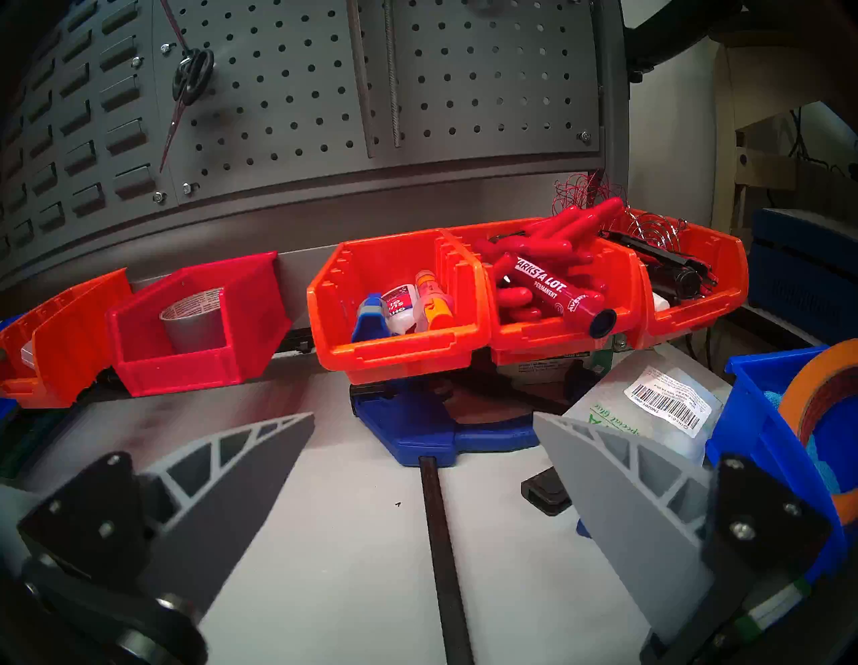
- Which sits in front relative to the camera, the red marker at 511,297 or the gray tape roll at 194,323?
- The red marker
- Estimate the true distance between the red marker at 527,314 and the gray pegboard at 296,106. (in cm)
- About 28.9 centimetres
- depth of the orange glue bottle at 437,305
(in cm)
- About 22.0 centimetres
